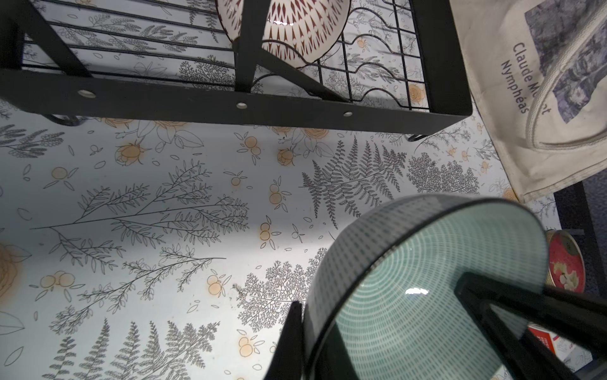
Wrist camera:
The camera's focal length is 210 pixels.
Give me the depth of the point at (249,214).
212 millimeters

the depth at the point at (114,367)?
161 millimeters

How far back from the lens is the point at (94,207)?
171 millimeters

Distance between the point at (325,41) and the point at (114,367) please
321 millimeters

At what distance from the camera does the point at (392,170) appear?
282 millimeters

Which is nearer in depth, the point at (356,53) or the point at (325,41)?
The point at (325,41)

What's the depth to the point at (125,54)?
195 millimeters

